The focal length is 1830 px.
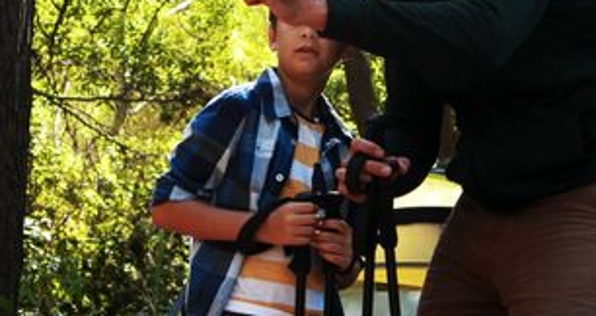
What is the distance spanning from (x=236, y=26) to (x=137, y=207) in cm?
1226

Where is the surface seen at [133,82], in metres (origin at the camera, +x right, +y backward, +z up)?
(-1.62, -17.89, 0.74)

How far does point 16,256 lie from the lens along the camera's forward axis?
26.1 ft

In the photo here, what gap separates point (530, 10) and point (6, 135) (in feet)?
16.7

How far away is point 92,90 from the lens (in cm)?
1945

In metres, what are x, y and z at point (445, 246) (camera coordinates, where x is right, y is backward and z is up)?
(0.29, -3.64, -0.18)

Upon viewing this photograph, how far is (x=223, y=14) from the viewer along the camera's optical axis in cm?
2614

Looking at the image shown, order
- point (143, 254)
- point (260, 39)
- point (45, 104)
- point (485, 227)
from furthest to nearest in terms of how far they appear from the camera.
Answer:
point (260, 39) → point (45, 104) → point (143, 254) → point (485, 227)

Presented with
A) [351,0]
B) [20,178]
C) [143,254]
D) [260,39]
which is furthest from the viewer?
[260,39]

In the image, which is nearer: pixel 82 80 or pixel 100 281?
pixel 100 281

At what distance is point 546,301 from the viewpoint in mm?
3324

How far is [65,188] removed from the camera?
63.7 feet

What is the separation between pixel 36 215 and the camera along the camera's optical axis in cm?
1705

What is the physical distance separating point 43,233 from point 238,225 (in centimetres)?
982

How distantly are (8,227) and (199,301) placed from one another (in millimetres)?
4199

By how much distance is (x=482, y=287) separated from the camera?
140 inches

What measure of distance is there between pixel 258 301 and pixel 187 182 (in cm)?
31

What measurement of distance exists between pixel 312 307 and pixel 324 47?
56 centimetres

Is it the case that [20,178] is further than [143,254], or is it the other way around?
[143,254]

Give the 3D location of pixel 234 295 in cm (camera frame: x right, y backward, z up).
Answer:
(-13, -385, -29)

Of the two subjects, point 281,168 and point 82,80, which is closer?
point 281,168

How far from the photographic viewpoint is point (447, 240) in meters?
3.65

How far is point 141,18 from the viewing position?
84.5 feet
